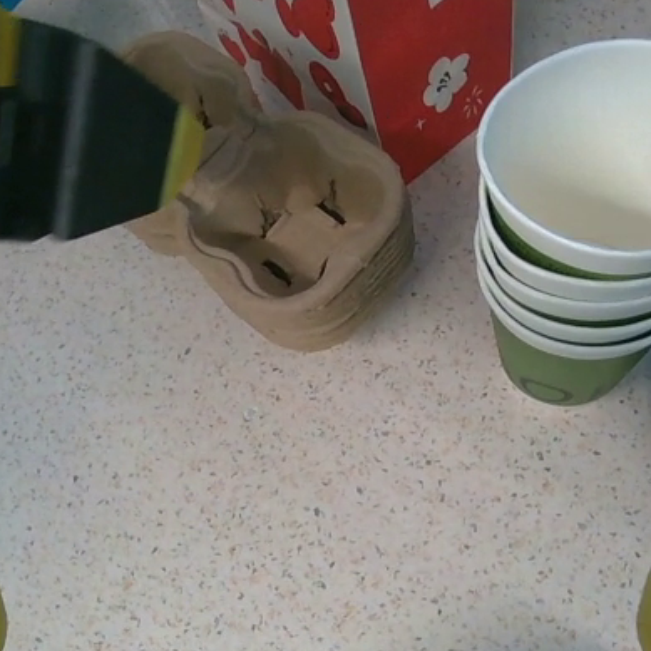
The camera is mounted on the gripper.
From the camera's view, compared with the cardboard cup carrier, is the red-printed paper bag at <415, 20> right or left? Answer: right
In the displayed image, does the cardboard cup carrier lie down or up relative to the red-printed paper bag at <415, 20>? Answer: down
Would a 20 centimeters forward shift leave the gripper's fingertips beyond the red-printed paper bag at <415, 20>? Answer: no
